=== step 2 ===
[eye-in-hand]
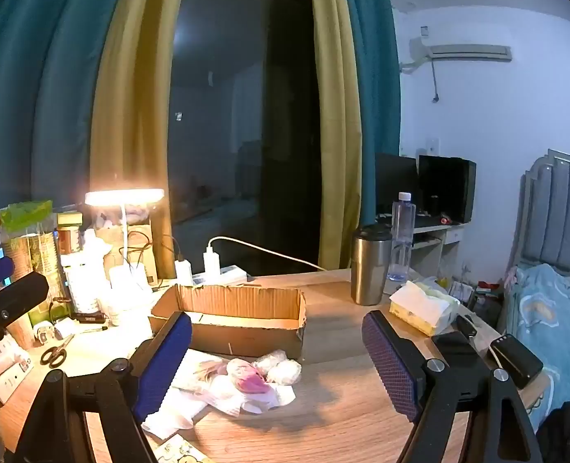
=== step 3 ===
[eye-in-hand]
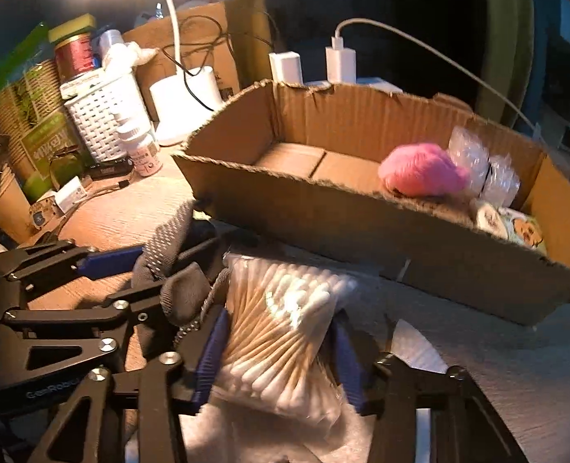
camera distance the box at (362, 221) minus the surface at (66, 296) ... -5 cm
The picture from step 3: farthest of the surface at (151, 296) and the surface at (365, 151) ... the surface at (365, 151)
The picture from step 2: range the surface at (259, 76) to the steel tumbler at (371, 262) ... 109 cm
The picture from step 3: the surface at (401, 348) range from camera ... 11 cm
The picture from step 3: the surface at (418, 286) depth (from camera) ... 13 cm
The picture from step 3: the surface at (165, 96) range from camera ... 28 cm
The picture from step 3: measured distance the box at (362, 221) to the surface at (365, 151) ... 13 cm
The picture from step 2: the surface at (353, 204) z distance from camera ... 113 cm
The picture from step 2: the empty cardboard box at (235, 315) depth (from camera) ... 48 cm
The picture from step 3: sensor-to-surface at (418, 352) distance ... 10 cm
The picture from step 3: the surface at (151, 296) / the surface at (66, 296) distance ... 13 cm
